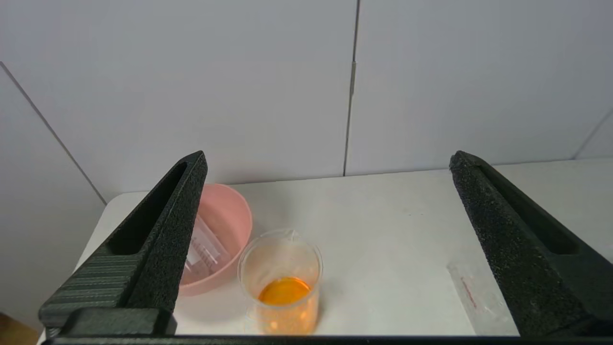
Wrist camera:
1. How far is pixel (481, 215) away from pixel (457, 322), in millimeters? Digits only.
320
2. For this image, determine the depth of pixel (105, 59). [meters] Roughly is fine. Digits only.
0.35
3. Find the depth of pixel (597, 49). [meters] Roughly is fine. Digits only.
0.40
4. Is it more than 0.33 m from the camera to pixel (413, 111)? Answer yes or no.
yes
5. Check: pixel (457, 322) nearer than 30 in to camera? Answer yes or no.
yes
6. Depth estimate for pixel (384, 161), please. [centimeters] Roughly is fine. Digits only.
51
